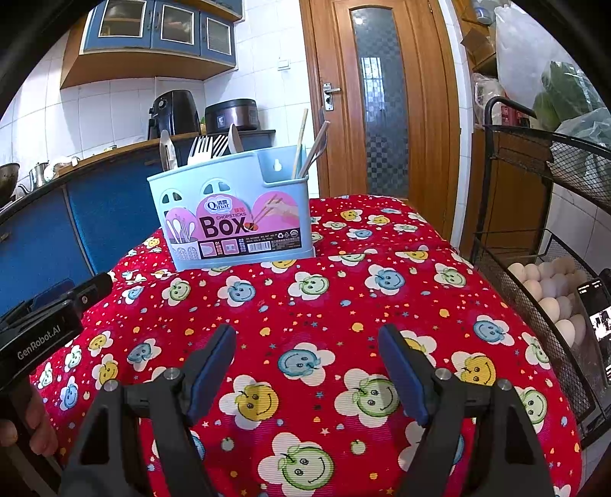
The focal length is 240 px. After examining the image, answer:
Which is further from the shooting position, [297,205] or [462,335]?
[297,205]

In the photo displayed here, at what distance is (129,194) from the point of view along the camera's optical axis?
543mm

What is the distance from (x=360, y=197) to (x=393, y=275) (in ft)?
0.93

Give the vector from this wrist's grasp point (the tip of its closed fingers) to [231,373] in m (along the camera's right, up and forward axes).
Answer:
(-0.054, -0.040, 0.019)

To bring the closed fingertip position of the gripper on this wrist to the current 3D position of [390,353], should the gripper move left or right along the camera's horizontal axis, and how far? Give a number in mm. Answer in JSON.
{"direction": "right", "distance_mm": 37}

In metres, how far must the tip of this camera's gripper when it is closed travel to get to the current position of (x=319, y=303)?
0.08

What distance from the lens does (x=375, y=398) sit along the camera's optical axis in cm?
12.0

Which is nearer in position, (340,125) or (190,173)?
(190,173)

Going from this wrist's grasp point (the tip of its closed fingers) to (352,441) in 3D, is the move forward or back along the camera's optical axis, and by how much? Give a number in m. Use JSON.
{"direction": "back", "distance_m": 0.030}

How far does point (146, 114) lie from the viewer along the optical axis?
88.0 centimetres

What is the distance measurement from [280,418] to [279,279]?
0.14 m

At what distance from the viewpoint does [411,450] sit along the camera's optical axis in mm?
86

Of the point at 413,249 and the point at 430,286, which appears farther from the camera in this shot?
the point at 413,249

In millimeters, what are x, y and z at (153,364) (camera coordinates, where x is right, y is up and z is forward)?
(-126, -82, 151)

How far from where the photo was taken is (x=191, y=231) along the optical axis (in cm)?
24.7

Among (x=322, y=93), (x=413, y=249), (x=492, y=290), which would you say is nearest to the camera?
(x=492, y=290)

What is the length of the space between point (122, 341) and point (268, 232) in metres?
0.20

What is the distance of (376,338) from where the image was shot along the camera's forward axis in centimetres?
16.2

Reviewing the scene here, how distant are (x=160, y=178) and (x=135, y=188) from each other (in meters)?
0.52

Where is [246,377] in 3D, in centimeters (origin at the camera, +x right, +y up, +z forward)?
(-4.1, -7.7, 14.5)

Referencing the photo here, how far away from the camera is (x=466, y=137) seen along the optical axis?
0.95 meters

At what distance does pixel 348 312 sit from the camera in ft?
0.62

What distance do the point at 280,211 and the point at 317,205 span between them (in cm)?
21.9

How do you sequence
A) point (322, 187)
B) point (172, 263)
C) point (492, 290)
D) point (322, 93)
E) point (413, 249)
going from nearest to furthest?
point (492, 290), point (413, 249), point (172, 263), point (322, 93), point (322, 187)

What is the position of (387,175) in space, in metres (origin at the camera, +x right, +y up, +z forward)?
(0.484, 0.537, 1.262)

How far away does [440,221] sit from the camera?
4.163ft

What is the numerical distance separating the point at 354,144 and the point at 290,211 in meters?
1.21
